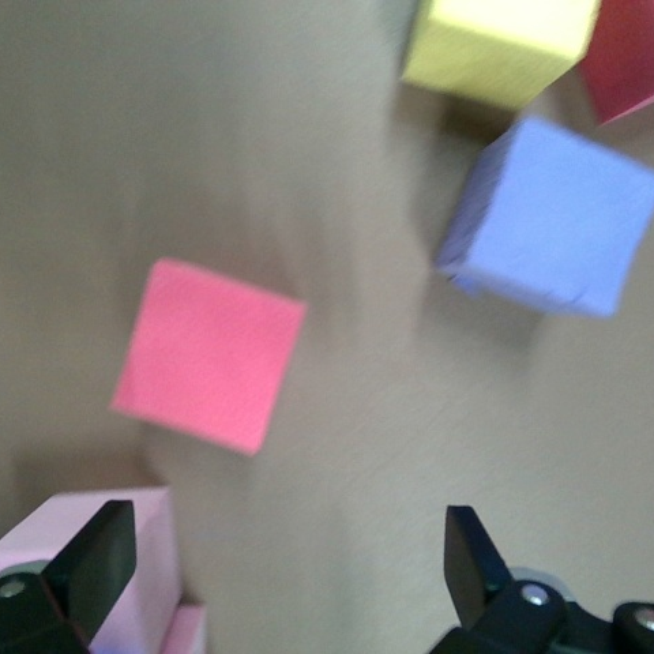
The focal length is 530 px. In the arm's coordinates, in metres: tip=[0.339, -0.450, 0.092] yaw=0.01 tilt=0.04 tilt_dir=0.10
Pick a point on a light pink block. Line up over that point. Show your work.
Light pink block: at (134, 627)
Where the gripper would land: (297, 440)
Offset right in the picture ≈ -0.063 m
Offset up in the picture ≈ -0.053 m
Picture right, in the arm's axes = (cos(yaw), sin(yaw)) = (cos(0.01), sin(0.01)) = (1.000, 0.010)
Picture up, in the arm's axes = (-sin(yaw), cos(yaw)) = (-0.010, 1.000)
Move = offset right · picture right + offset up · picture up = -0.063 · (1.000, 0.010) + (-0.053) · (-0.010, 1.000) = (-0.062, -0.054) m
Target = tip + move = (0.339, -0.450) + (-0.062, -0.054) = (0.277, -0.504) m
Distance to move = √((-0.062)² + (-0.054)²) = 0.082 m
Already lined up (within 0.02 m)? 0.082 ≥ 0.02, so no
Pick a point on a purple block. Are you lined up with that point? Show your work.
Purple block: at (557, 207)
Where the gripper would land: (297, 440)
Offset right in the picture ≈ 0.104 m
Offset up in the picture ≈ 0.104 m
Picture right, in the arm's axes = (cos(yaw), sin(yaw)) = (cos(0.01), sin(0.01)) = (1.000, 0.010)
Picture up, in the arm's axes = (-sin(yaw), cos(yaw)) = (-0.010, 1.000)
Move = offset right · picture right + offset up · picture up = 0.104 · (1.000, 0.010) + 0.104 · (-0.010, 1.000) = (0.103, 0.105) m
Target = tip + move = (0.339, -0.450) + (0.103, 0.105) = (0.442, -0.345) m
Distance to move = √(0.103² + 0.105²) = 0.147 m
Lined up (within 0.02 m)? 0.147 ≥ 0.02, so no
